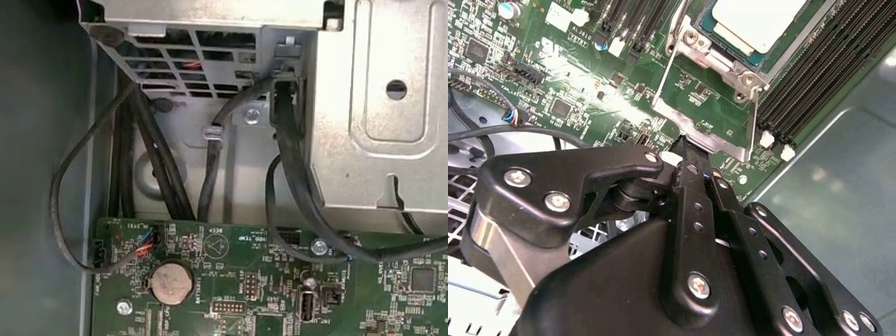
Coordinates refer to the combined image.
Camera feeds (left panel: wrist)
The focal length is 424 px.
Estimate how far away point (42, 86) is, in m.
0.154
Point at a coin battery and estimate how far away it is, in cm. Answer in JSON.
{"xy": [171, 282], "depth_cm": 20.2}
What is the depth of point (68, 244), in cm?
18.5
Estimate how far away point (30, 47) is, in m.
0.145
